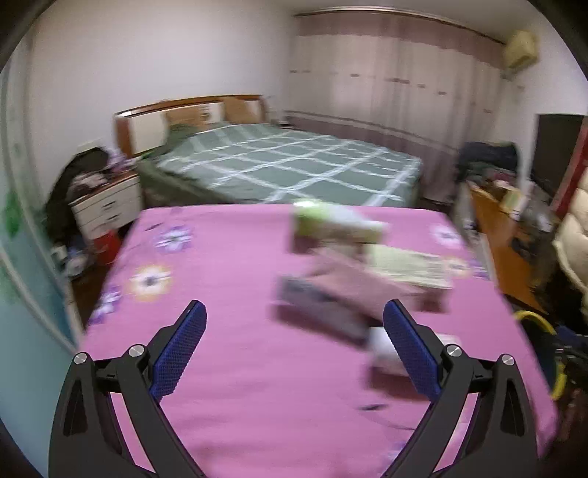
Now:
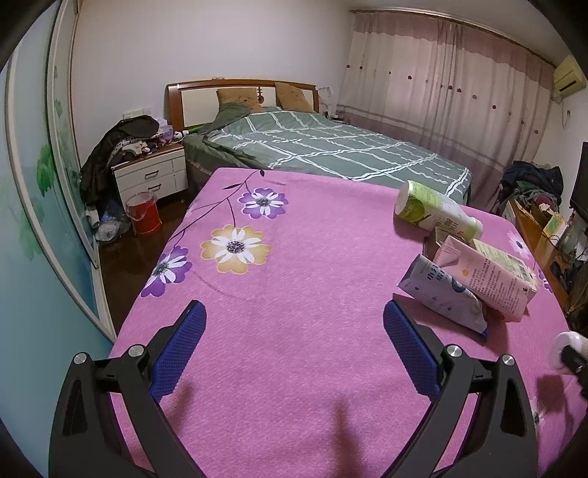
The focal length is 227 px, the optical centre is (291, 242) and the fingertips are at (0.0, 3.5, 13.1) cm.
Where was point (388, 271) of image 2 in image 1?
[269, 287]
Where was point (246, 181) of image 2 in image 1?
[164, 221]
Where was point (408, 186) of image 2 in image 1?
[297, 206]
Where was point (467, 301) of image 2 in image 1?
[335, 310]
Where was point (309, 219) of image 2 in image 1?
[209, 249]
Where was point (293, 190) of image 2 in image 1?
[200, 224]
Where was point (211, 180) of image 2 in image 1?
[139, 223]
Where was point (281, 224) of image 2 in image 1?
[186, 257]
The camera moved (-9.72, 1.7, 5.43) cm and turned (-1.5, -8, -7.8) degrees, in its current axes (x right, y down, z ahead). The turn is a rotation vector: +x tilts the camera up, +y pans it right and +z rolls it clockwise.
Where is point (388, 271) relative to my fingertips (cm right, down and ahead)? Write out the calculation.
In image 1: (269, 287)
Lens distortion: too large to triangulate
Estimated depth ≈ 22.0 cm
Right of the camera ≈ 10.1 cm
Down from the camera ≈ 3.1 cm
Offset = (right, down, depth) - fingertips = (10.1, 3.1, 22.0) - (0.0, 3.5, 13.1) = (10.1, -0.4, 8.9) cm
Is that point where the fingertips would close? no
